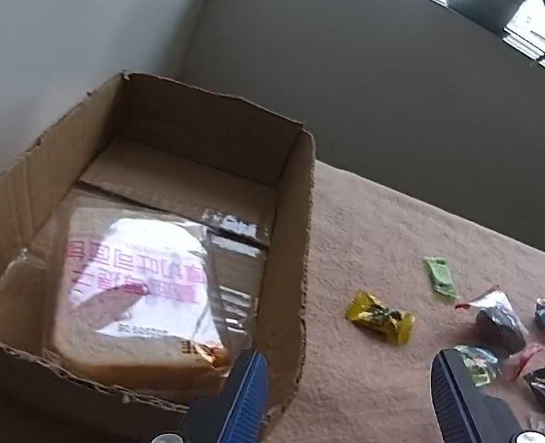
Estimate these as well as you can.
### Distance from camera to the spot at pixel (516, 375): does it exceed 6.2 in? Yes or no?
Yes

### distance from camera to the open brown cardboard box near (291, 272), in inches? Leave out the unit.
9

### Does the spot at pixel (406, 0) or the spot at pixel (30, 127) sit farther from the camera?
spot at pixel (406, 0)

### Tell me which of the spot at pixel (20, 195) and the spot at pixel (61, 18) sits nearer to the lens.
spot at pixel (20, 195)

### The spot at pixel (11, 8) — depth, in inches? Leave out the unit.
9

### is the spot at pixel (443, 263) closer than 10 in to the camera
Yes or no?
No

